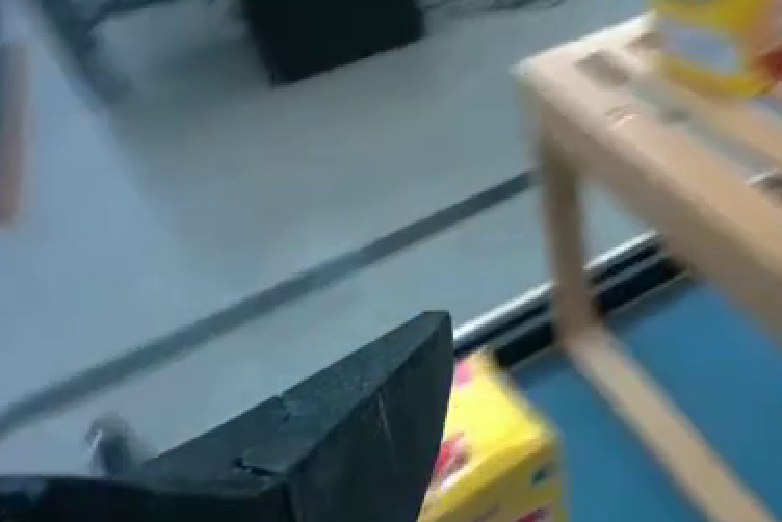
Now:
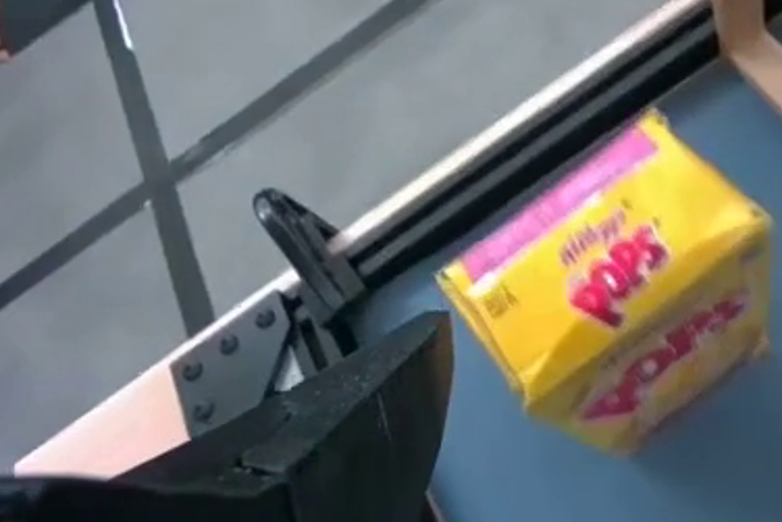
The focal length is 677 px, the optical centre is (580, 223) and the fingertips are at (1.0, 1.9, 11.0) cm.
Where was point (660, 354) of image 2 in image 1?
out of view
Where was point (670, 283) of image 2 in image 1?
[471, 484]
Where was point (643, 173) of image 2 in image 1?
[459, 395]
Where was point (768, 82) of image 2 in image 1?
[596, 361]
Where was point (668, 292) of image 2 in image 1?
[469, 492]
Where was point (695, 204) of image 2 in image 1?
[499, 421]
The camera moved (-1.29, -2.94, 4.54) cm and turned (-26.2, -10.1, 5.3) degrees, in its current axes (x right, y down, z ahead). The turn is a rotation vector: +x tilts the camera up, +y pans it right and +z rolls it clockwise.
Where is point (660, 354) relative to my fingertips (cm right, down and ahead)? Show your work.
In image 1: out of view, so can't triangulate
Depth by eye ≈ 17.8 cm
Right of the camera = (x − centre x) × depth / focal length = (660 − 580) × 17.8 / 677 = 2.1 cm
Down from the camera = (y − centre y) × depth / focal length = (354 − 223) × 17.8 / 677 = 3.4 cm
Offset = (right, down, depth) − fingertips = (2.1, 3.4, 17.8) − (1.0, 1.9, 11.0) = (1.1, 1.5, 6.8) cm
Would the fingertips close on that exact spot? no
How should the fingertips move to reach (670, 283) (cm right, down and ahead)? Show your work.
In image 1: (471, 484)
Lens distortion: small
Without the rotation = (471, 484) rotated by (26.2, 10.1, -5.3) degrees = (605, 164)
Shift in y = 164 − 283 = -119 px
Pixels from centre = 164 − 223 = -59 px
Depth = (focal length × move down − pixels from centre × move ahead) / shift = (677 × (-2.94) − (-59) × 4.54) / (-119) = (-1990.38 − (-267.86)) / (-119) = -1722.52 / (-119) = 14.5 cm
Right of the camera = (x − centre x) × depth / focal length = (670 − 580) × 14.5 / 677 = 1.9 cm
Down from the camera = (y − centre y) × depth / focal length = (283 − 223) × 14.5 / 677 = 1.3 cm
Offset = (right, down, depth) − fingertips = (1.9, 1.3, 14.5) − (1.0, 1.9, 11.0) = (0.9, -0.6, 3.5) cm
Would the fingertips close on that exact spot? no
